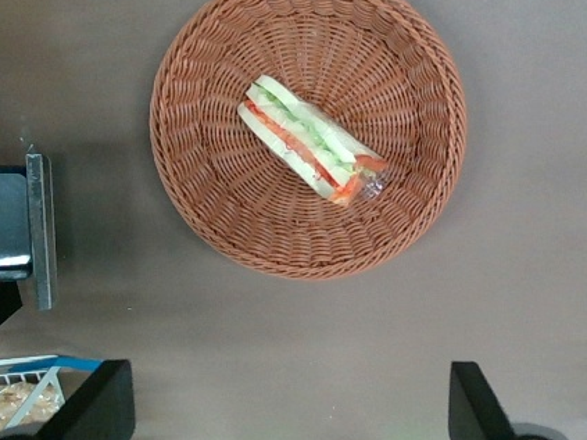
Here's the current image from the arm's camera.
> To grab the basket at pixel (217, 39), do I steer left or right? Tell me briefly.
Left, as far as I can tell.
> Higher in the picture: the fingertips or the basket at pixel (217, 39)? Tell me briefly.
The basket at pixel (217, 39) is higher in the picture.
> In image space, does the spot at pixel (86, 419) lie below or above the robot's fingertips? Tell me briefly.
In the image, the spot at pixel (86, 419) is below the robot's fingertips.
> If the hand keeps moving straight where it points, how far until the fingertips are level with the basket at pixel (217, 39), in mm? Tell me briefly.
361mm more.
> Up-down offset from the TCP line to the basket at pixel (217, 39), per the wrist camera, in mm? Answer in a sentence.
It's 140mm up.
